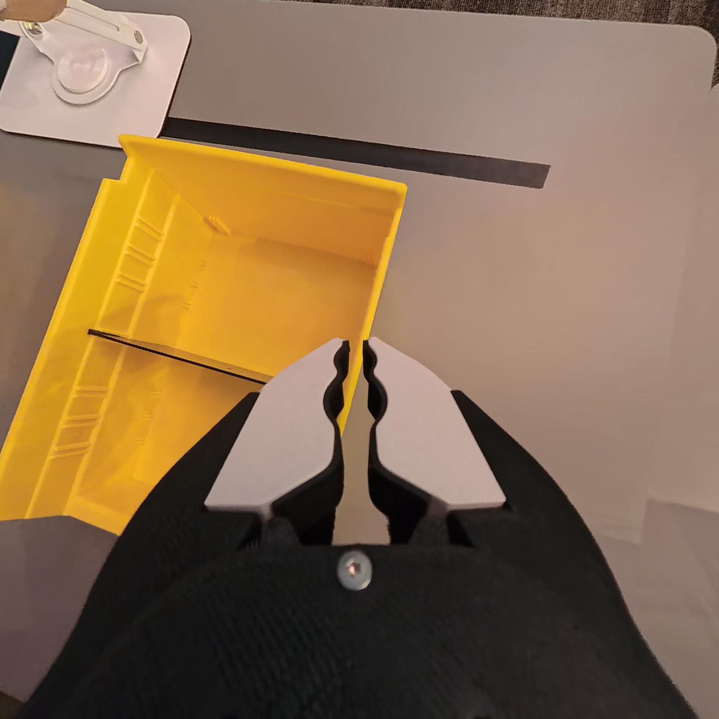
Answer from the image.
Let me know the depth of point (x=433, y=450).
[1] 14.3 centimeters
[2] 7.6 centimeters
[2]
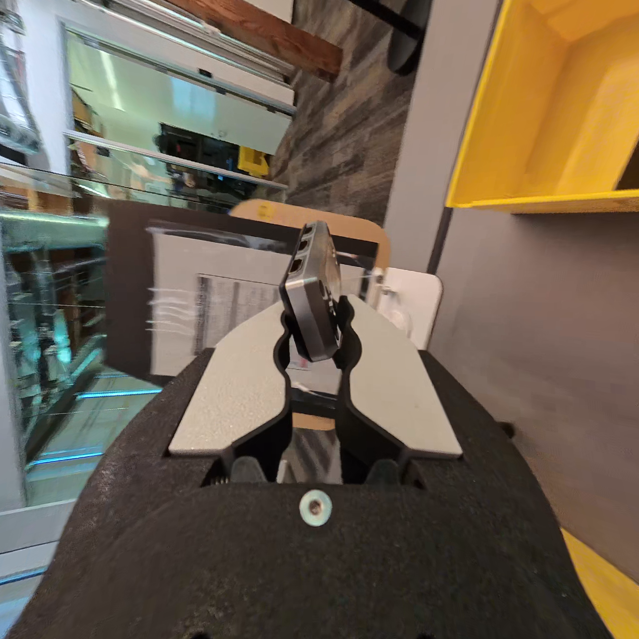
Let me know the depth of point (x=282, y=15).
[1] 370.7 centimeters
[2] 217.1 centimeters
[1]
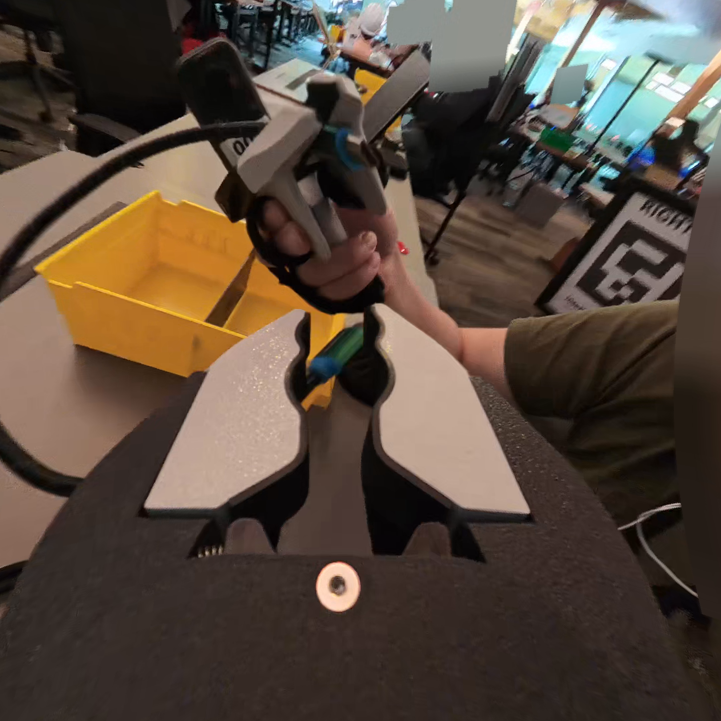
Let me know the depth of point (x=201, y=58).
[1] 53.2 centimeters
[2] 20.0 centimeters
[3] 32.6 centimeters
[2]
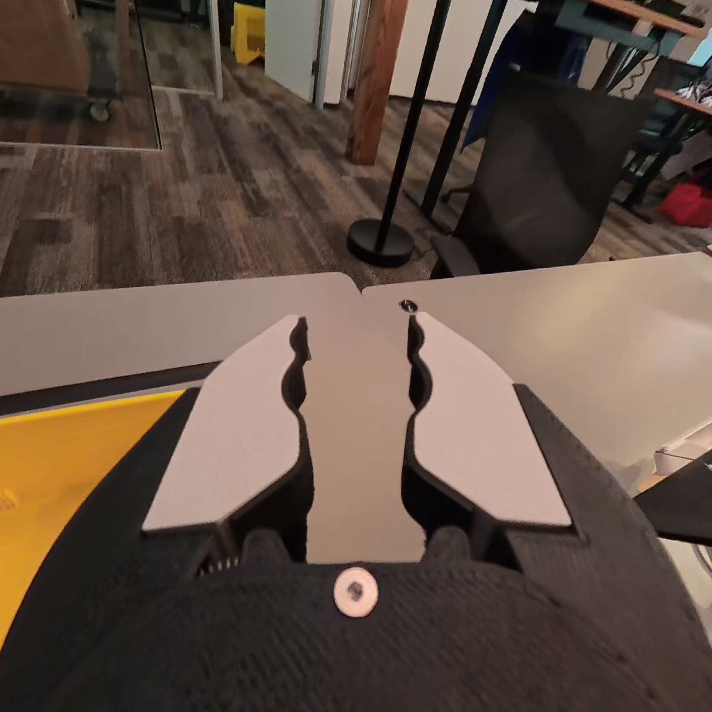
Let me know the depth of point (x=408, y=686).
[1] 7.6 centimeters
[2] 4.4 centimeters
[2]
